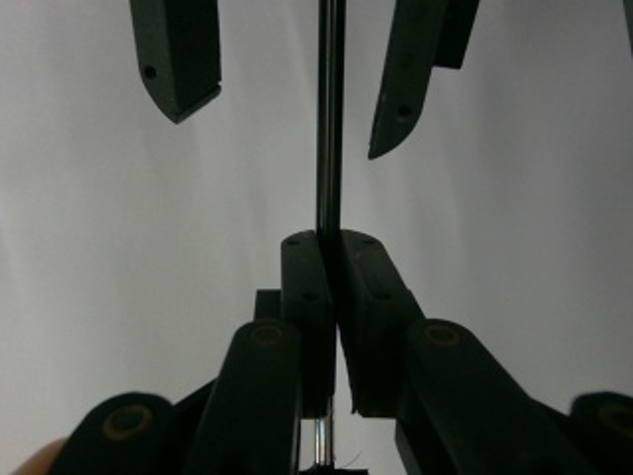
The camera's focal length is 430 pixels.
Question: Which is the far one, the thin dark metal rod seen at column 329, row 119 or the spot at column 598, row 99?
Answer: The spot at column 598, row 99.

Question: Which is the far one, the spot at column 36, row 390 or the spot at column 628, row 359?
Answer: The spot at column 36, row 390.

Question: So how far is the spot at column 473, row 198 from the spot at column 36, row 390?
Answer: 22.4 cm.

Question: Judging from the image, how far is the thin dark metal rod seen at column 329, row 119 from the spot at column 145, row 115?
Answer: 12.3 cm.

